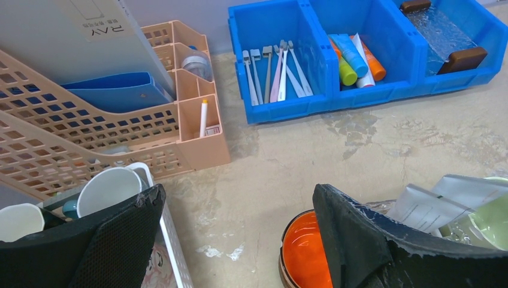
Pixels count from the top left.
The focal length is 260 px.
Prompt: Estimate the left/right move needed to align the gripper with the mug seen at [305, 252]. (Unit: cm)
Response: Estimate: 6.9 centimeters right.

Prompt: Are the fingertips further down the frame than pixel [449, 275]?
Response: No.

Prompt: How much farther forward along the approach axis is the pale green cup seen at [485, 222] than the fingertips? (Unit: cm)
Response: 6.3 centimeters ahead.

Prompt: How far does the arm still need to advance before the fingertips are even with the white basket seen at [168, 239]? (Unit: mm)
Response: Approximately 43 millimeters.

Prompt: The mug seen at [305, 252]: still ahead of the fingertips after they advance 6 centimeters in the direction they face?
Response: No.

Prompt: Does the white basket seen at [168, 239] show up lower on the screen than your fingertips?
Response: Yes.

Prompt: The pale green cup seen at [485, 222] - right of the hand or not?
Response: Yes.

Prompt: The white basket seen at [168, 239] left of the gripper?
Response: Yes.

